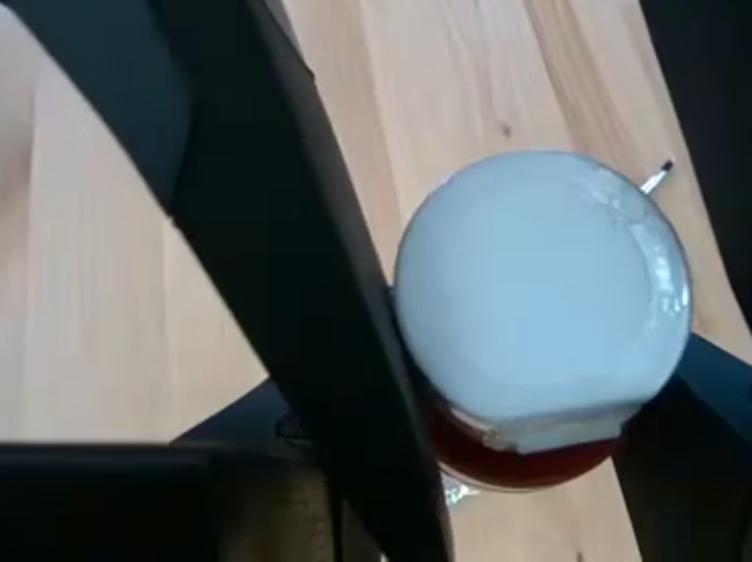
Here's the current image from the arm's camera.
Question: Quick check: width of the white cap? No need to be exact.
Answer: around 3 cm

